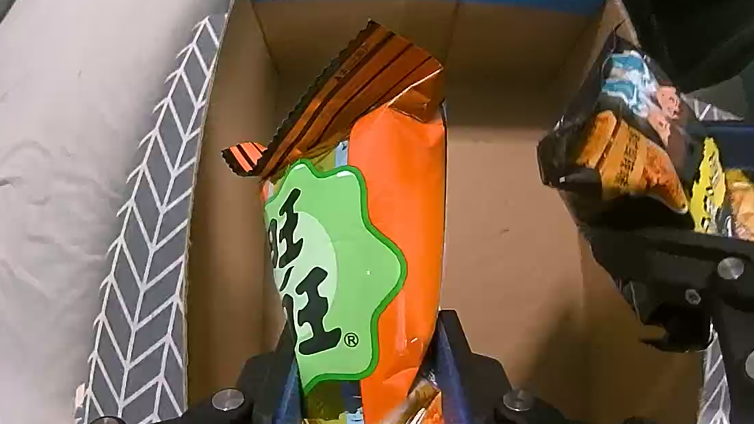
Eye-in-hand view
From the cardboard box at (518, 43) to the green badge at (339, 271) it is 234 mm.
For the cardboard box at (518, 43) versus the green badge, the deeper object is the cardboard box.
The longest measurement of the green badge is around 51 mm.
The distance from the camera to the larger orange bag comes out to 94 mm.
